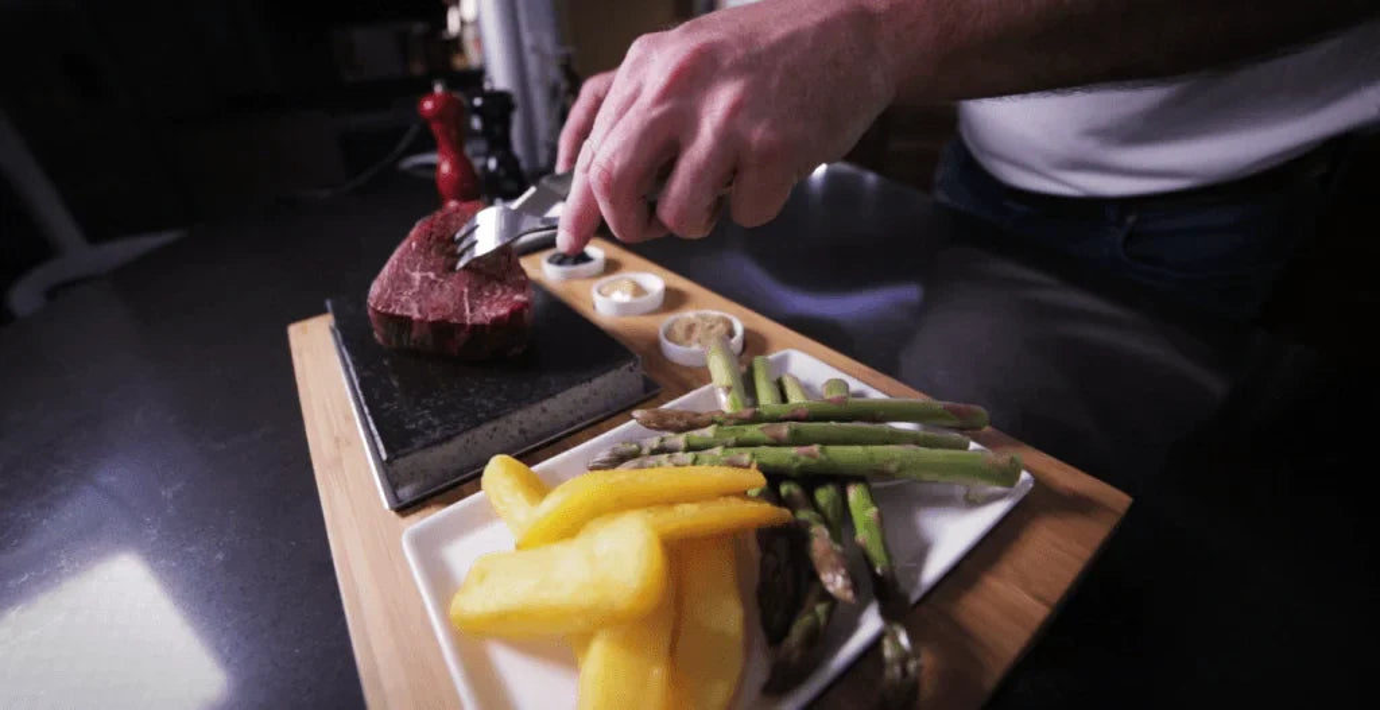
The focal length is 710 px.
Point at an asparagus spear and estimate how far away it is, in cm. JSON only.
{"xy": [853, 462], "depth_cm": 30.1}
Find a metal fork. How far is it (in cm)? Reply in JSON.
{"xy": [514, 222], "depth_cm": 38.2}
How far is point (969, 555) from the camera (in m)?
0.297
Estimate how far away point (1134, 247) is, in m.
0.542
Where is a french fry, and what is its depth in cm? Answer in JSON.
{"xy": [628, 496], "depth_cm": 26.1}
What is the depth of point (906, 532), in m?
0.298
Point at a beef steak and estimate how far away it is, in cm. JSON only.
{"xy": [450, 295], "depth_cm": 37.7}
